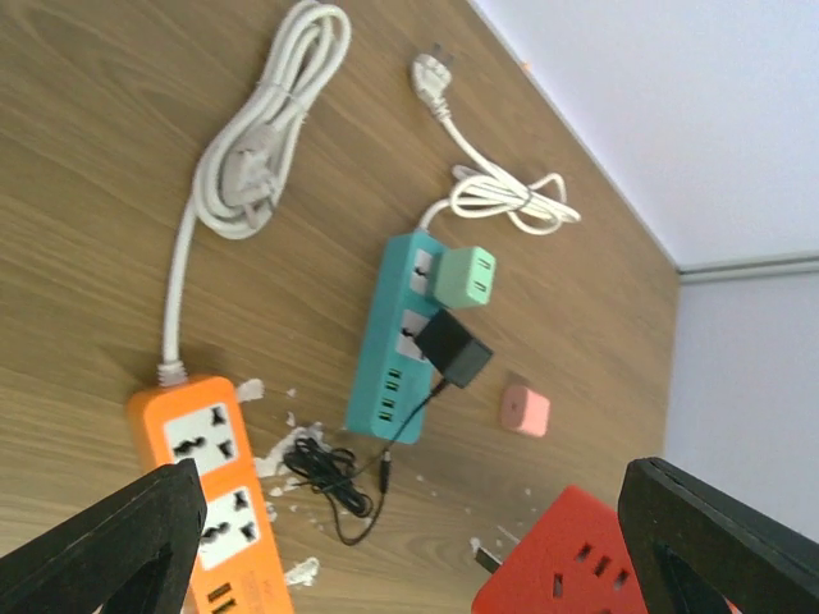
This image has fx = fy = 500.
Operator: In Hebrew reading order, which of the green adapter located at <465, 274> or the orange power strip located at <192, 421> would be read first?
Robot: the green adapter
Operator: As a diptych made by cutting this image in two, which panel omits the orange power strip located at <192, 421>, left or right?
Robot: right
